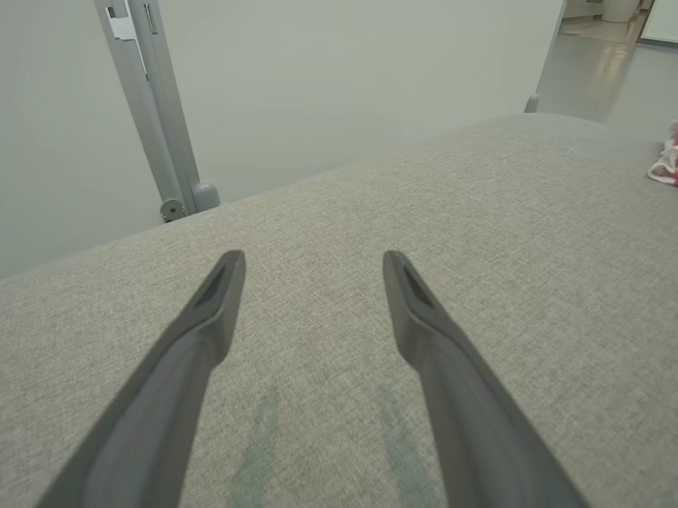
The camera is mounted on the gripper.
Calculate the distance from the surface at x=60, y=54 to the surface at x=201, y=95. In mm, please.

182

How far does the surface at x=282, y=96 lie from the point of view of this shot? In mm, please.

574

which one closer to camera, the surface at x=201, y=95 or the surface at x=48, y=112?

surface at x=48, y=112

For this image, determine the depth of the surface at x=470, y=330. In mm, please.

175

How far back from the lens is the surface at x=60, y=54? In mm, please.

362

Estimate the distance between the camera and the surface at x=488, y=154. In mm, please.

356

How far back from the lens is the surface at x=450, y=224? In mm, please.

247

